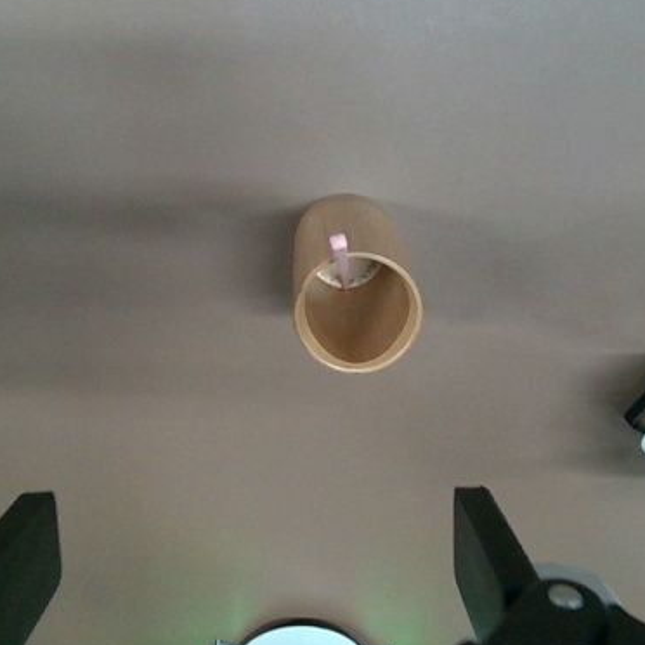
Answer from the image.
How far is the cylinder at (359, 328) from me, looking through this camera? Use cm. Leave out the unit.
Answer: 46.4
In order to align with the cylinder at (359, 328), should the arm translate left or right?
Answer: right
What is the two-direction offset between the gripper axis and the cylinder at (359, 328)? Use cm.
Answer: right by 5.2, down by 2.6
